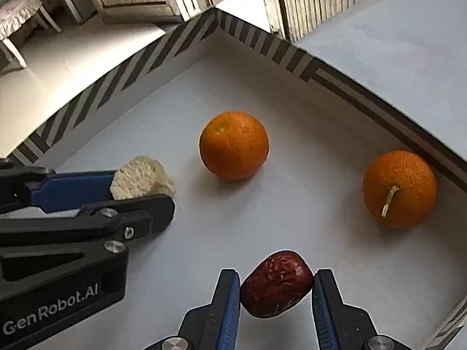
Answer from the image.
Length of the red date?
Looks like 27 millimeters.

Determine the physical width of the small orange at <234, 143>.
Roughly 33 millimeters.

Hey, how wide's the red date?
Somewhere near 19 millimeters.

